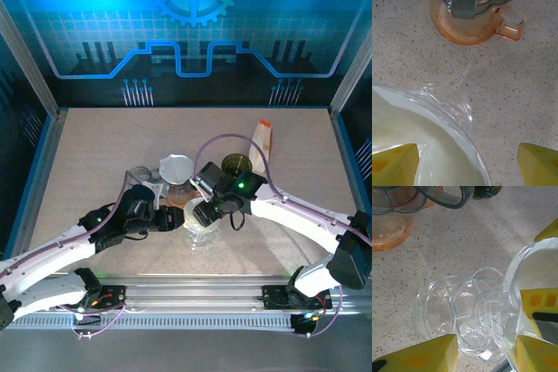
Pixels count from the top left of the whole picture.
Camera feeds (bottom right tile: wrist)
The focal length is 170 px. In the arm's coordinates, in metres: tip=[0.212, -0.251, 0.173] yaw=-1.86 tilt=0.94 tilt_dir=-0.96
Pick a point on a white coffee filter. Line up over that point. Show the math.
White coffee filter: at (554, 266)
Spot straight below the gripper: (404, 328)
Offset right in the picture ≈ 0.063 m
Offset up in the picture ≈ 0.054 m
Picture right, in the arm's axes = (cos(yaw), sin(yaw)) = (cos(-1.86), sin(-1.86)) = (-0.285, -0.958)
Picture up, in the arm's axes = (-sin(yaw), cos(yaw)) = (0.958, -0.285)
Move = offset right × picture right + offset up × picture up = 0.063 × (-0.285, -0.958) + 0.054 × (0.958, -0.285) = (0.034, -0.076) m
New position = tip + move = (0.212, -0.251) + (0.034, -0.076) = (0.246, -0.327) m
Distance to move = √(0.034² + (-0.076)²) = 0.083 m
Lined up to begin with (within 0.02 m)? 0.083 ≥ 0.02, so no
